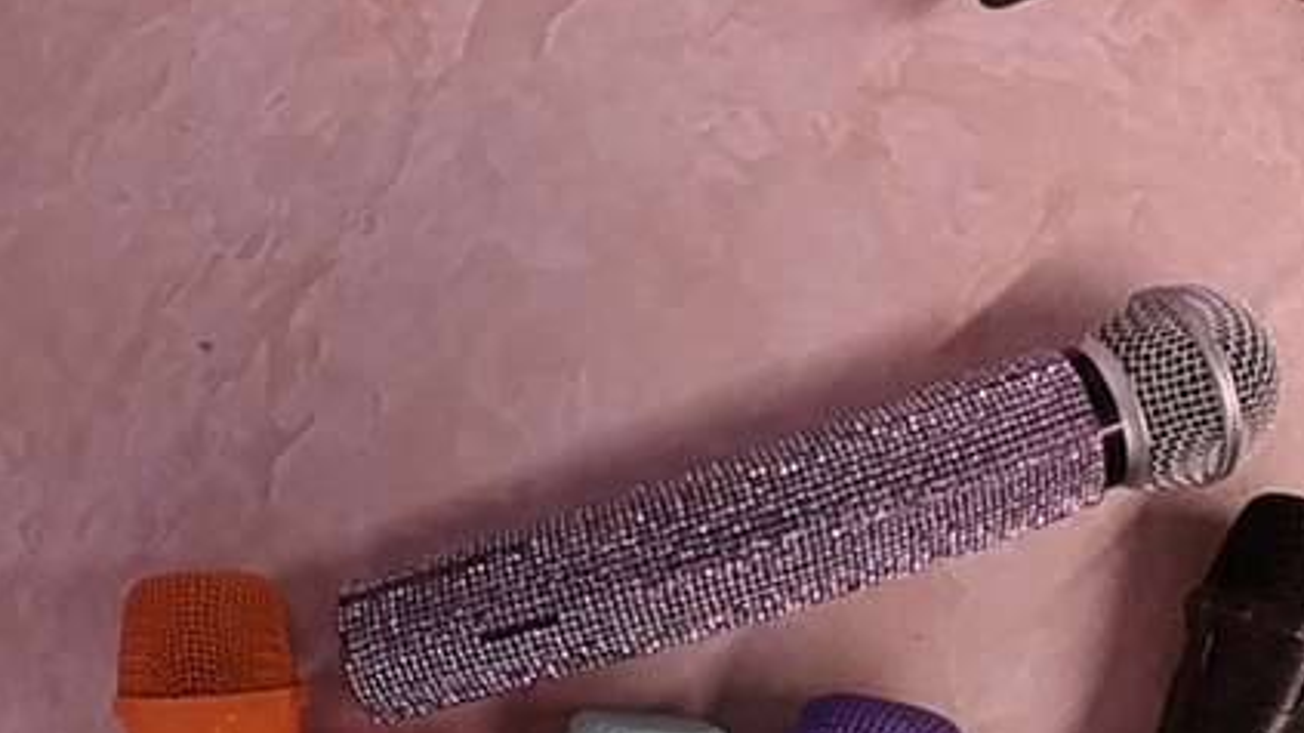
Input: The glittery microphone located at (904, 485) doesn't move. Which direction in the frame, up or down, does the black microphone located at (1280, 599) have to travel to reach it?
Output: up
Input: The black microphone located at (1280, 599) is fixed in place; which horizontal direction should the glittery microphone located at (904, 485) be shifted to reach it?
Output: right
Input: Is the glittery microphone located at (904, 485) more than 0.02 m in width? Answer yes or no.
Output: Yes.
